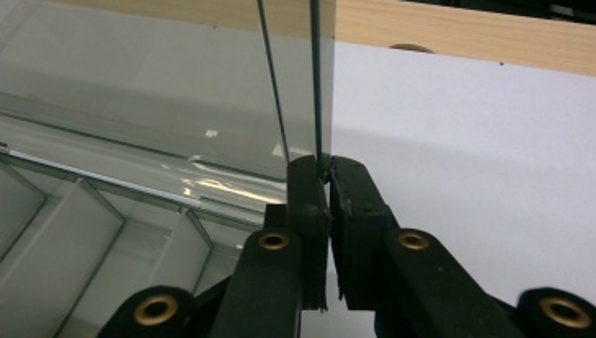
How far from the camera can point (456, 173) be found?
18.5cm

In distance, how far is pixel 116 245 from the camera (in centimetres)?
16.9

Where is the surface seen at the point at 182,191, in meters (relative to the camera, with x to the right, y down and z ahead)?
(-0.045, 0.009, 0.137)

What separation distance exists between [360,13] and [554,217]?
0.216 metres

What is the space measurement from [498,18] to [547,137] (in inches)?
5.83

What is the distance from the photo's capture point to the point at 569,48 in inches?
10.61

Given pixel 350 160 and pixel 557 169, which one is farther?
pixel 557 169

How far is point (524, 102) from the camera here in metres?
0.207

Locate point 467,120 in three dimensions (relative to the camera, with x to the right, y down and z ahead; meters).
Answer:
(0.097, -0.028, 0.203)

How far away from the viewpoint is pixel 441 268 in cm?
6.4

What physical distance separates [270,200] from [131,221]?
0.093 metres

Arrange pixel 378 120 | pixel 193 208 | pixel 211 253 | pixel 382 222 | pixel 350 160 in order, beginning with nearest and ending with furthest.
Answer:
pixel 382 222 → pixel 350 160 → pixel 193 208 → pixel 211 253 → pixel 378 120

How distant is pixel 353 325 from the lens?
147 mm

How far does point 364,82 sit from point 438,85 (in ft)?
0.146

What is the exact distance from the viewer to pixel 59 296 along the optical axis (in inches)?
5.63

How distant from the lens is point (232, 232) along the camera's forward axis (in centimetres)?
15.6

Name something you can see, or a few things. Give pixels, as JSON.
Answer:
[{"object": "thin lid", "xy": [151, 84]}]

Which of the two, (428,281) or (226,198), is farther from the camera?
(226,198)
